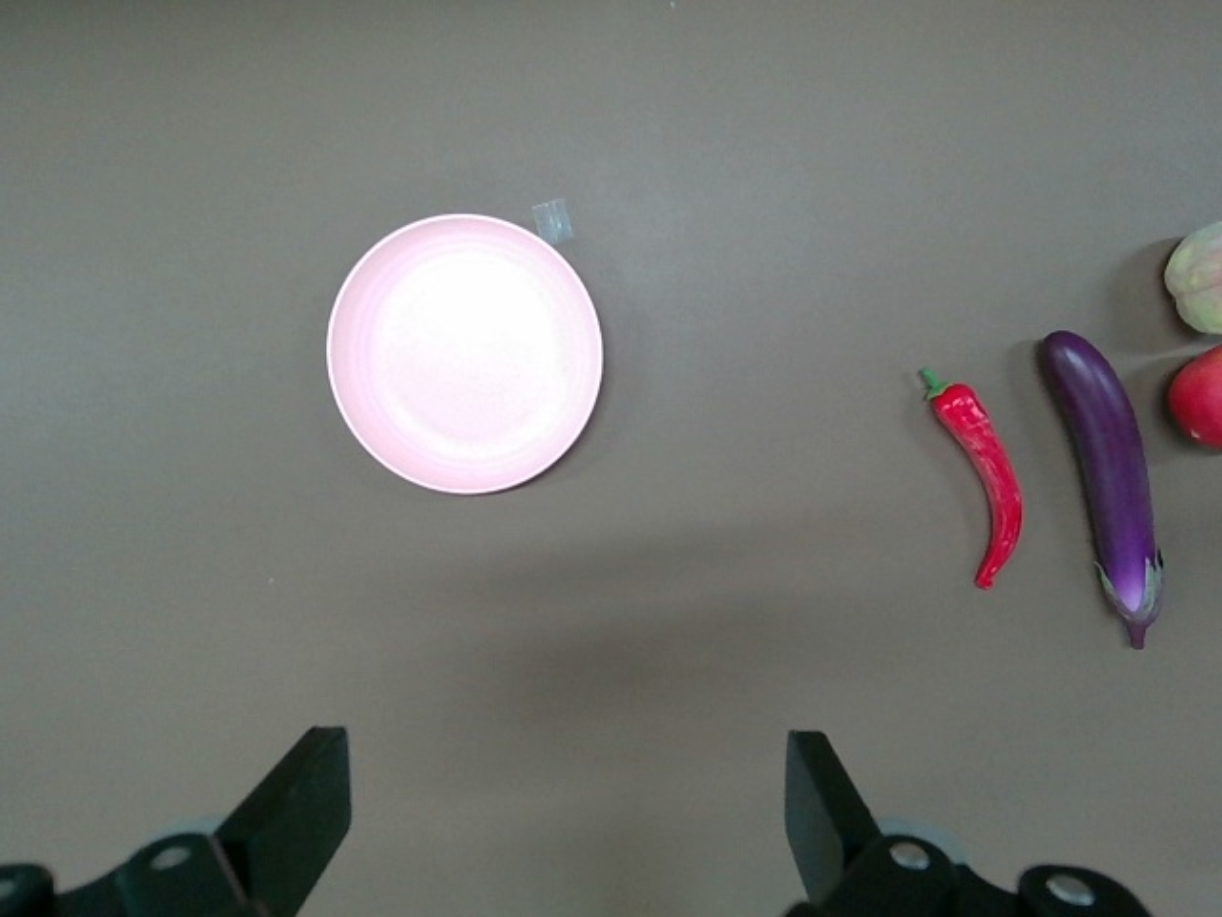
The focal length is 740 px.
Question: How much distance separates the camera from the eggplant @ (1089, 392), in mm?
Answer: 519 millimetres.

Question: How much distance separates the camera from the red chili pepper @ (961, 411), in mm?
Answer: 533 millimetres.

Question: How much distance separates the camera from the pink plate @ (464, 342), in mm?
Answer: 545 millimetres.

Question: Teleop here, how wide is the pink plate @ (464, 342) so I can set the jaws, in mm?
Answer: 199 millimetres.

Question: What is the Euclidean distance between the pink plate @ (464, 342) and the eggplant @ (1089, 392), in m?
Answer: 0.448 metres.

